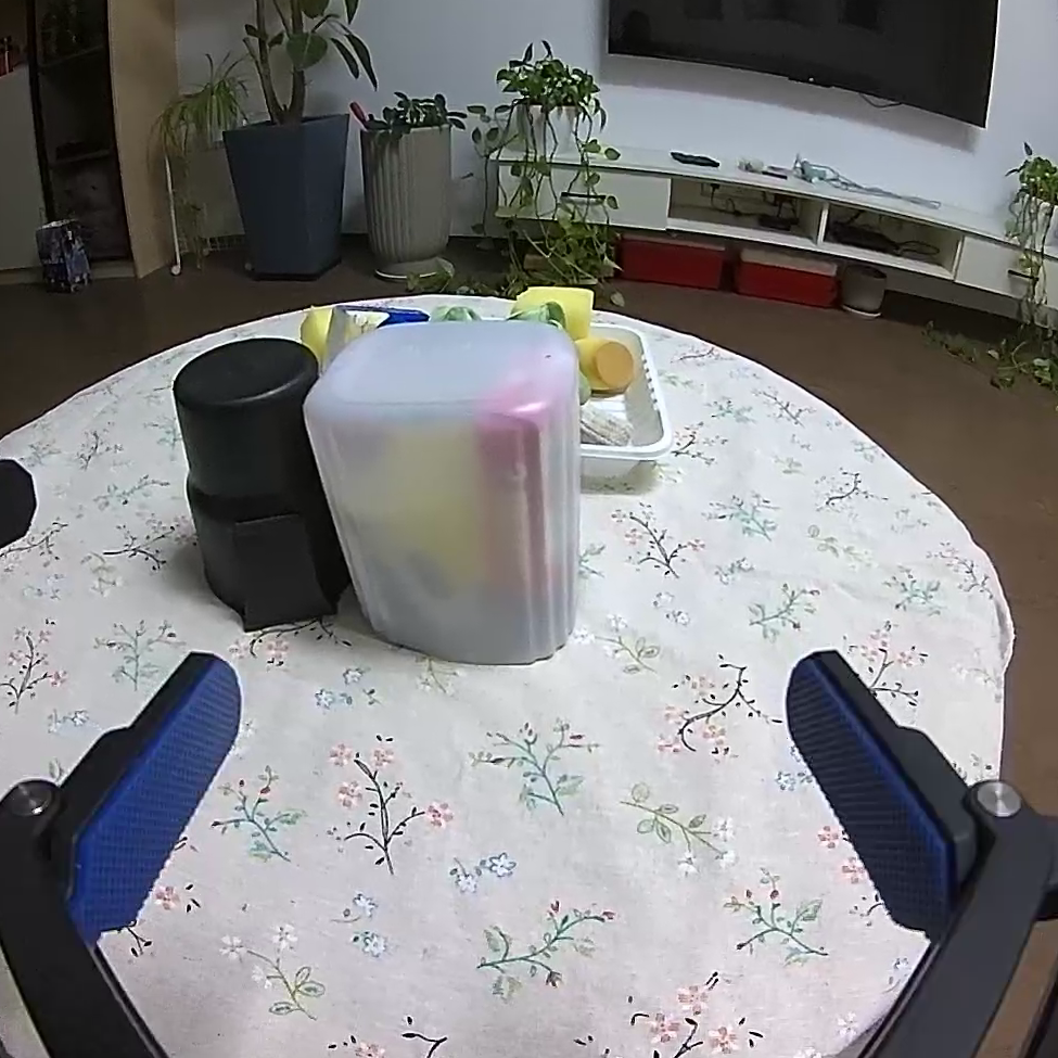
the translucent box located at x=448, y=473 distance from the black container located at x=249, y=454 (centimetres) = 9
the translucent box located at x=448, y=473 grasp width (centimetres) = 10
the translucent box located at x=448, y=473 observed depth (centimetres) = 24
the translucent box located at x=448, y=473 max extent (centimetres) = 15
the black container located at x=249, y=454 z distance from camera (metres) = 0.27
